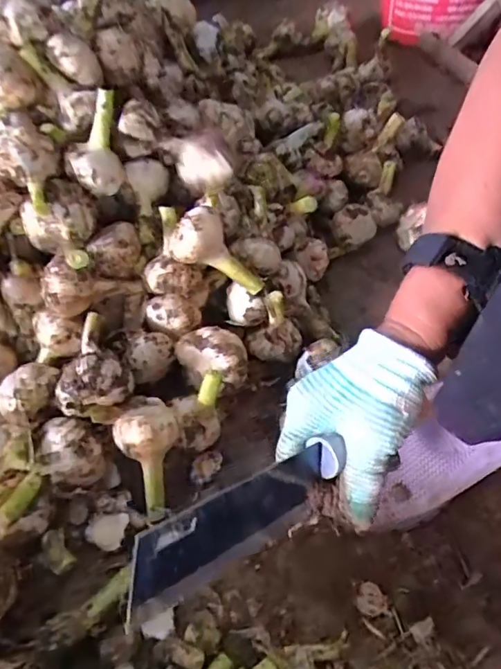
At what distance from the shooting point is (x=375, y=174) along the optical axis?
634 millimetres

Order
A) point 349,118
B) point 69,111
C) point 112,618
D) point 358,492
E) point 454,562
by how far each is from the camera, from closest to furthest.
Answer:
point 358,492, point 112,618, point 454,562, point 69,111, point 349,118

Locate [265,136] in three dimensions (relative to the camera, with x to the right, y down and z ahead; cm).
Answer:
(1.8, -24.2, 61.4)

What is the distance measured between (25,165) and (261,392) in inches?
10.92

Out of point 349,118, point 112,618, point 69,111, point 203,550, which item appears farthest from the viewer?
point 349,118

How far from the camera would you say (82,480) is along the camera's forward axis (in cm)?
38.6

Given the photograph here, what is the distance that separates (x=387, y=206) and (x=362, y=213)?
6.6 centimetres

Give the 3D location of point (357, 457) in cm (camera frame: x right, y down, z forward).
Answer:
(6.1, 7.0, 28.5)

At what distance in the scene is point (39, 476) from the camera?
0.370 m

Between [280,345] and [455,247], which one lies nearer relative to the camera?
[455,247]

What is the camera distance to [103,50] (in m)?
0.457

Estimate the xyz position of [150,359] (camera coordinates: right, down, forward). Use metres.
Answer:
(-0.087, 0.022, 0.435)

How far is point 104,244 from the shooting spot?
0.431 m

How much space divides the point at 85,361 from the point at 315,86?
0.558 m

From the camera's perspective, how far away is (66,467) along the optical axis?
0.378 meters

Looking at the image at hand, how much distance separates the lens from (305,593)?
0.375 m

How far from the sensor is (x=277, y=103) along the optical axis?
0.646 m

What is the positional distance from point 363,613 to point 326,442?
0.541ft

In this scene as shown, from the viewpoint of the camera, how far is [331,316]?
52.8cm

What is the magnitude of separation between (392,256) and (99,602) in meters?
0.473

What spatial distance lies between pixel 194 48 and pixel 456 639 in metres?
0.760

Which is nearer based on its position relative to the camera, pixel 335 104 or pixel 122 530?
pixel 122 530

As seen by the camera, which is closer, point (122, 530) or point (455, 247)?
point (455, 247)
